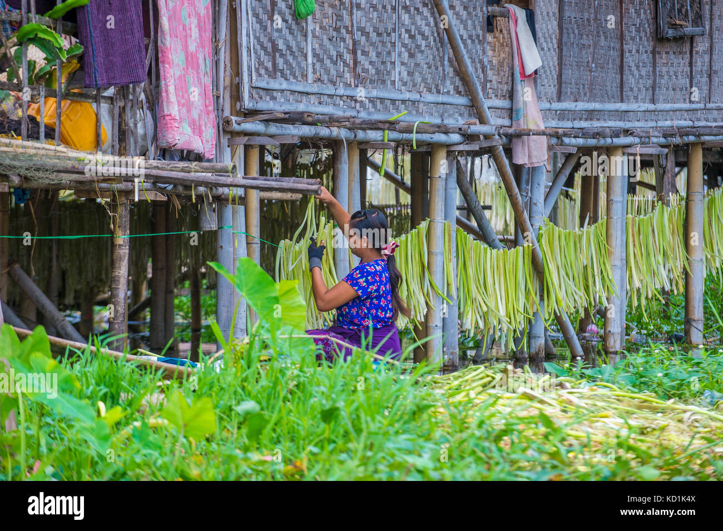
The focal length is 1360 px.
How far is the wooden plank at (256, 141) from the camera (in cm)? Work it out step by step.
Endpoints: (227, 141), (276, 141)
Physical size ≈ 35.6 cm
Apparent size = 276 − 227 = 49 px
Distance = focal length × physical size / apparent size = 1360 × 35.6 / 49 = 988.1 cm
